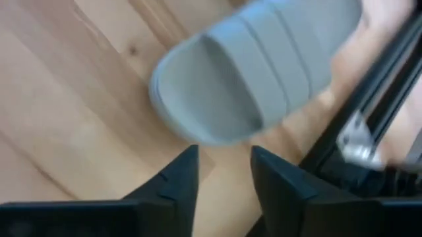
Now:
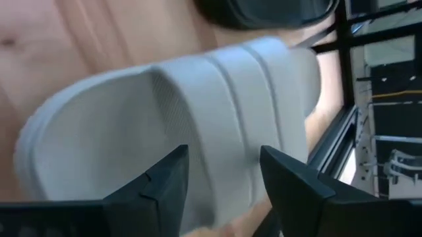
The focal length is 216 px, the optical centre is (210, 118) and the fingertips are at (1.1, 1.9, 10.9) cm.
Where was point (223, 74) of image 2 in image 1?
[249, 29]
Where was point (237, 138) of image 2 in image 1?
[270, 75]
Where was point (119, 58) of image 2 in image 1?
[180, 35]
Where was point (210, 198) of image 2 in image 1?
[257, 114]
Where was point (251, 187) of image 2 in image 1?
[286, 103]
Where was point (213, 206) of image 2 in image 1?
[261, 117]
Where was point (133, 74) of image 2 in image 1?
[192, 42]
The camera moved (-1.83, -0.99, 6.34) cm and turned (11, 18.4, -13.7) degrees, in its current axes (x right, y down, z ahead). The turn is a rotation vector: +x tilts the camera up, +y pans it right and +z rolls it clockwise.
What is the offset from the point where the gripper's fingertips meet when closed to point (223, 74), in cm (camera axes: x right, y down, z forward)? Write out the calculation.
In image 1: (249, 29)
Lens distortion: small
Corrected for the turn = (249, 29) rotated by (-11, -18.4, 13.7) degrees = (193, 78)
Shift in x = 193 - 223 = -30 px
Pixels from centre = 193 - 210 = -17 px
Depth = (focal length · move right - pixels from centre · move ahead) / shift = (216 · (-1.83) - (-17) · 6.34) / (-30) = (-395.28 - (-107.78)) / (-30) = -287.5 / (-30) = 9.6 cm
Right of the camera = (x - centre x) · depth / focal length = (223 - 210) · 9.6 / 216 = 0.6 cm
Down from the camera = (y - centre y) · depth / focal length = (74 - 118) · 9.6 / 216 = -2.0 cm
Offset = (right, down, depth) - fingertips = (0.6, -2.0, 9.6) - (1.1, 1.9, 10.9) = (-0.5, -3.9, -1.3) cm
Would closing now pinch that exact spot? no
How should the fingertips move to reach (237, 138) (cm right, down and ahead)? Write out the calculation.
In image 1: (270, 75)
Lens distortion: small
Corrected for the turn = (270, 75) rotated by (-11, -18.4, 13.7) degrees = (202, 124)
Shift in x = 202 - 237 = -35 px
Pixels from centre = 202 - 210 = -8 px
Depth = (focal length · move right - pixels from centre · move ahead) / shift = (216 · (-1.83) - (-8) · 6.34) / (-35) = (-395.28 - (-50.72)) / (-35) = -344.56 / (-35) = 9.8 cm
Right of the camera = (x - centre x) · depth / focal length = (237 - 210) · 9.8 / 216 = 1.2 cm
Down from the camera = (y - centre y) · depth / focal length = (138 - 118) · 9.8 / 216 = 0.9 cm
Offset = (right, down, depth) - fingertips = (1.2, 0.9, 9.8) - (1.1, 1.9, 10.9) = (0.1, -1.0, -1.1) cm
Would closing now pinch that exact spot? maybe
